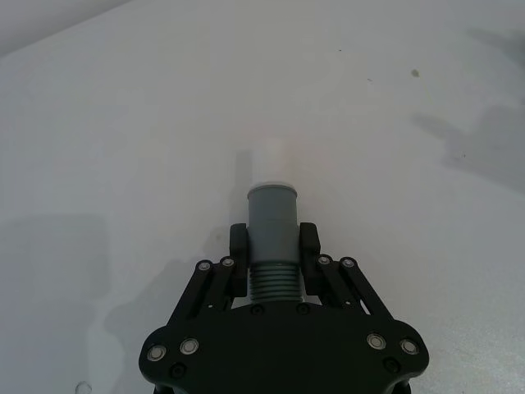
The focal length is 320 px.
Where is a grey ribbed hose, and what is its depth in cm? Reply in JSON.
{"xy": [272, 205], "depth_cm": 17.5}
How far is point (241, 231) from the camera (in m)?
0.172
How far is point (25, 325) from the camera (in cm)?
18.5
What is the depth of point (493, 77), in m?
0.232
